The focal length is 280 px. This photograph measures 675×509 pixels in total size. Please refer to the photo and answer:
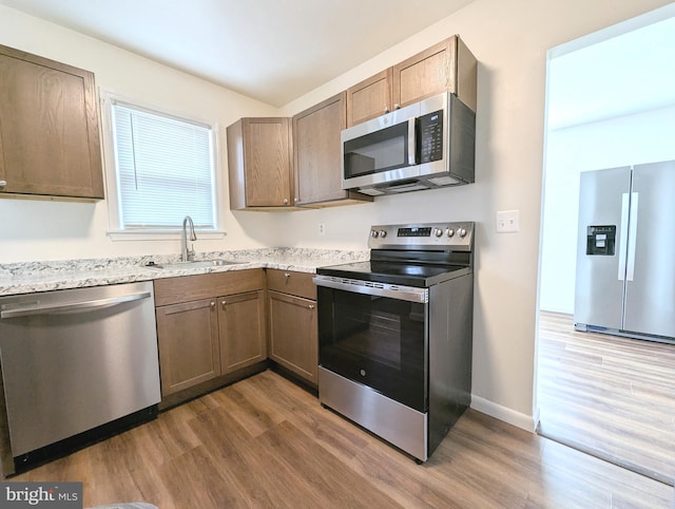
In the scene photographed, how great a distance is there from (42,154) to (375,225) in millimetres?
2116

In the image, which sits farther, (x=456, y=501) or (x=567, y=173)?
(x=567, y=173)

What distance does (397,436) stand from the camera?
4.77 ft

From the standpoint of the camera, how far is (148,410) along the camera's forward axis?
176 centimetres

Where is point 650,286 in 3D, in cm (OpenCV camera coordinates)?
(319, 33, 285)

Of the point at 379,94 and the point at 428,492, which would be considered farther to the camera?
the point at 379,94

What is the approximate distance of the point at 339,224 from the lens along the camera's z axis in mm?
2576

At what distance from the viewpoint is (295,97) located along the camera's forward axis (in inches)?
113

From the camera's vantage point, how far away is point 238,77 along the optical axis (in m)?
2.48

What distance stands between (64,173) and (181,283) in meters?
0.92

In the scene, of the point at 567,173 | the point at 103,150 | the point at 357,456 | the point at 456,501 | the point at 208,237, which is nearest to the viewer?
the point at 456,501

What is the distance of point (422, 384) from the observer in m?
1.35

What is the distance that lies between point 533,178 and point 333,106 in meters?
1.43

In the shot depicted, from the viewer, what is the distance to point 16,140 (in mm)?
1518

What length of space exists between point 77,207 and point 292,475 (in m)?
2.19

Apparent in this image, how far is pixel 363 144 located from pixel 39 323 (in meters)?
2.00

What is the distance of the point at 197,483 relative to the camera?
51.2 inches

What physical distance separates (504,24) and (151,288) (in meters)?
2.58

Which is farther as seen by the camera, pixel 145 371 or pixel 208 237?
pixel 208 237

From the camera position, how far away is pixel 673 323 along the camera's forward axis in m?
2.74

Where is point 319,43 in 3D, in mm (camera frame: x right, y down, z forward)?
(-135, -1540, 2045)

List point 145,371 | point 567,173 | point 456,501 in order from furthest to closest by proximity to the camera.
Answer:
point 567,173, point 145,371, point 456,501

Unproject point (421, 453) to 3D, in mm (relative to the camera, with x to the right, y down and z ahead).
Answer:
(409, 970, 1363)
